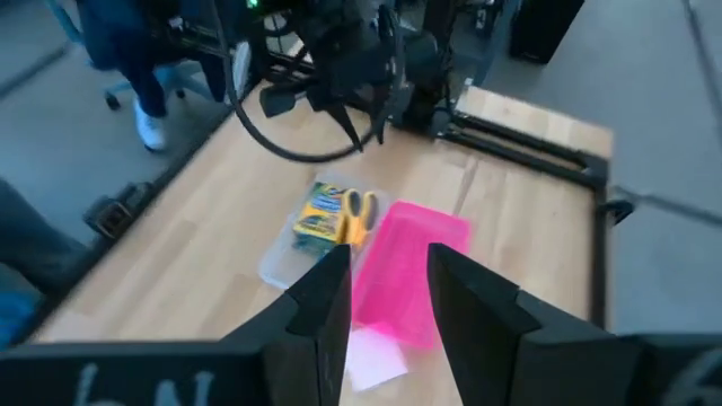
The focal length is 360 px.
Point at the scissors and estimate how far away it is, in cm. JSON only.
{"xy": [359, 208], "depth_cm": 59.5}
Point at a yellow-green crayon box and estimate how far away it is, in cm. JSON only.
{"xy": [319, 223], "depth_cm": 57.0}
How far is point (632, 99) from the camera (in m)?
2.26
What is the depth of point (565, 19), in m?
2.13
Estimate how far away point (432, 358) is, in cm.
50.6
